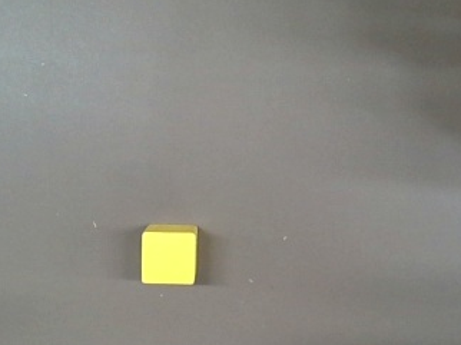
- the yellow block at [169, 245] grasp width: 5.1 cm
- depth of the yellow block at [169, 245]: 51.7 cm
